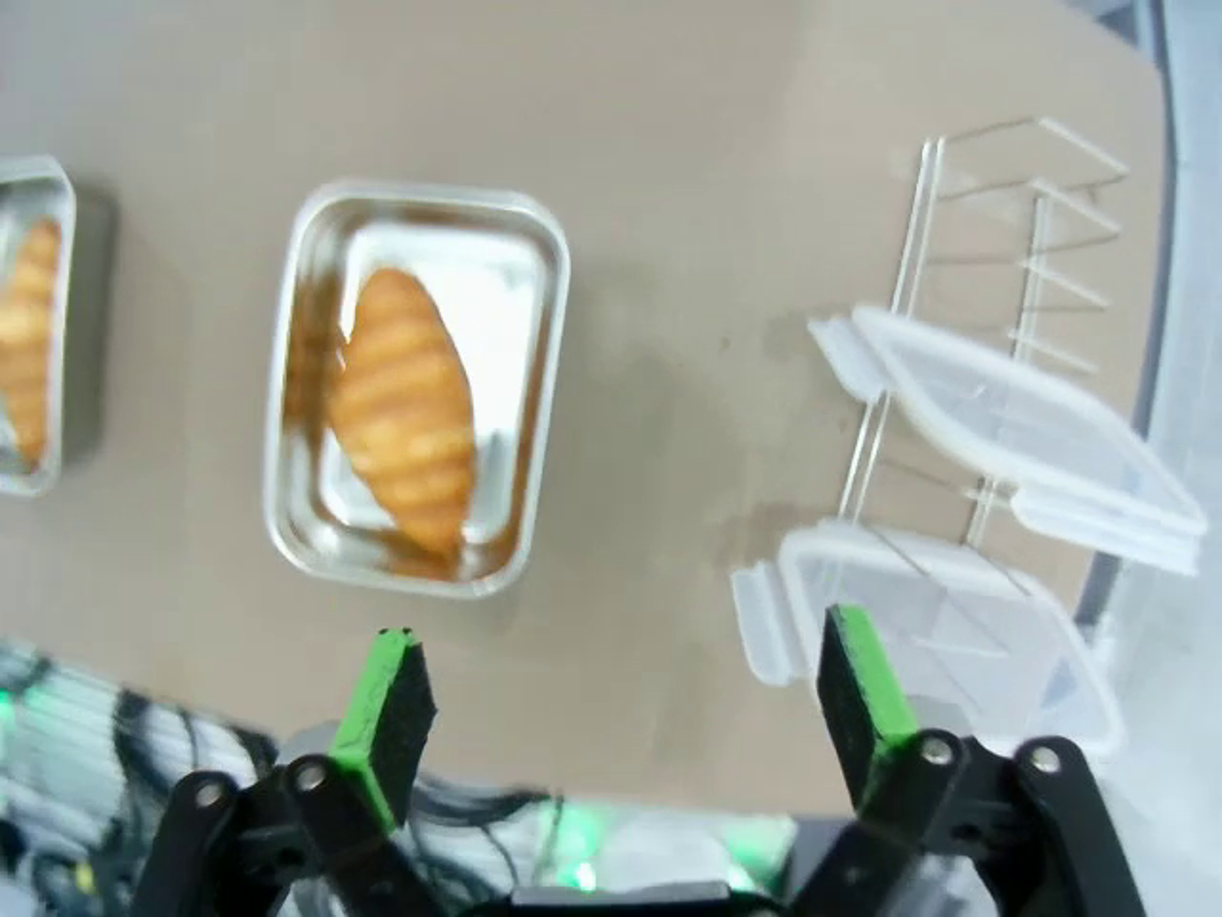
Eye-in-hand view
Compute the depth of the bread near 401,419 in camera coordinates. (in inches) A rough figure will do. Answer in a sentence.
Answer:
The camera is separated from the bread near 401,419 by 12 inches.
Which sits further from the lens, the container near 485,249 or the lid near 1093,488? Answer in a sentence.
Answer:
Measured from the camera, the farther of the lid near 1093,488 and the container near 485,249 is the container.
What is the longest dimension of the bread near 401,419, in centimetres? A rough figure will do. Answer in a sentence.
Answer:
The estimated length of the bread near 401,419 is 13 centimetres.
